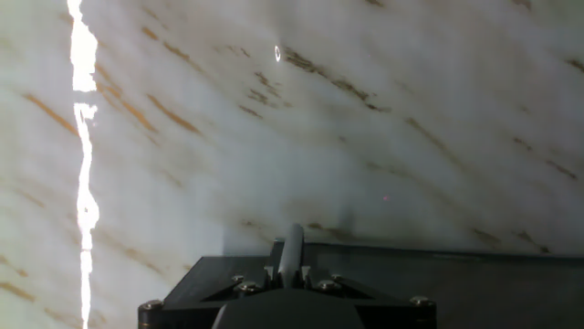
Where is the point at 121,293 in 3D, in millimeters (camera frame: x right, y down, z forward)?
(-200, 154, 479)

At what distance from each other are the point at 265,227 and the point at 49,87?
289mm

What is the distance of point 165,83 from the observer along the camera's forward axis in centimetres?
45.8

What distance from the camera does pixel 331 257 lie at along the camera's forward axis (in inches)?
16.52

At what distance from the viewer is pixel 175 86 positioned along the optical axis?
18.02 inches

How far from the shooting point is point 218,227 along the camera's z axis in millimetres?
468

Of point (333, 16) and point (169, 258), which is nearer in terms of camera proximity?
point (333, 16)

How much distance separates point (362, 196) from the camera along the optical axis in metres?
0.458

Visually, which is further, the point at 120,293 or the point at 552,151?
the point at 120,293

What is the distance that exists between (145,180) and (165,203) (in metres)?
0.034

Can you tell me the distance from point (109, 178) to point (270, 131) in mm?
191

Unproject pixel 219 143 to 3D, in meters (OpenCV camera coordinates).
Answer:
(-0.084, -0.020, 0.460)

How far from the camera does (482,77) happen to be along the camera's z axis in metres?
0.441

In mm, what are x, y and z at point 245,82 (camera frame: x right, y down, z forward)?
(-54, -86, 453)

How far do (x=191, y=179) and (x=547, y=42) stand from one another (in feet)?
1.345

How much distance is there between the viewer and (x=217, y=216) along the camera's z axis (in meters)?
0.467

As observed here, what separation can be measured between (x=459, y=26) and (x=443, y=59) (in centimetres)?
3.8

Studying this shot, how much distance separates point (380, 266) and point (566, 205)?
0.236 m

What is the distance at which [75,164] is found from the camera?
47.0 centimetres

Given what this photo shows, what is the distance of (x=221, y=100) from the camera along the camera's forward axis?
0.456m
